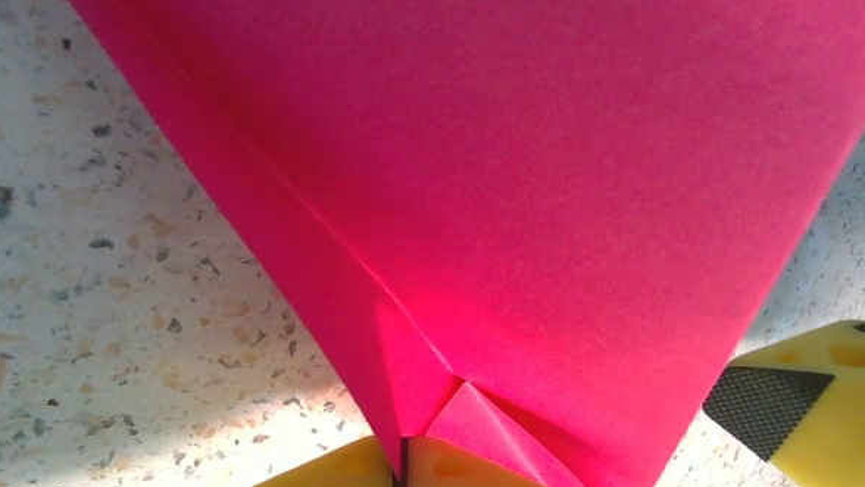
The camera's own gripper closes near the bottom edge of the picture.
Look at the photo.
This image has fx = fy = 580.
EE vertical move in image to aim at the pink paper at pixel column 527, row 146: Up
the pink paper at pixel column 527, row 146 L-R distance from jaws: Right 22 mm
